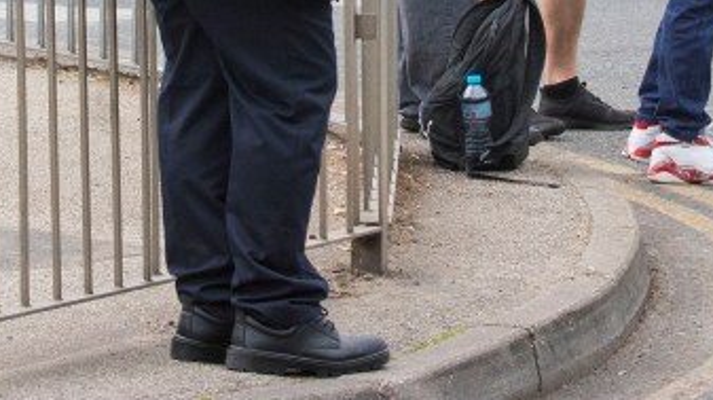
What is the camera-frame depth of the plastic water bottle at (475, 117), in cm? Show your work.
Edge pixels: (474, 73), (478, 173)
Physical span across the line of sight ≈ 26.2 cm
Span in the image = √((478 − 474)² + (173 − 73)²) = 100 px
Focal length ≈ 5750 px
Depth = focal length × physical span ÷ span in the image = 5750 × 26.2 ÷ 100 = 1506.5 cm
